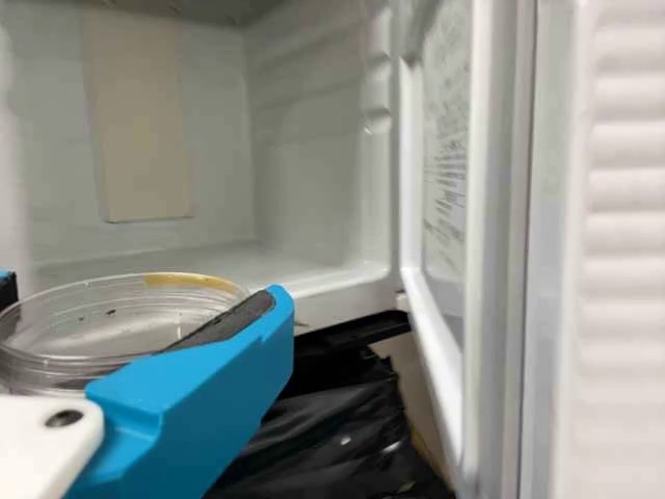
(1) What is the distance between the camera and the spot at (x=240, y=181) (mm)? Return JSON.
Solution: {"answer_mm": 579}
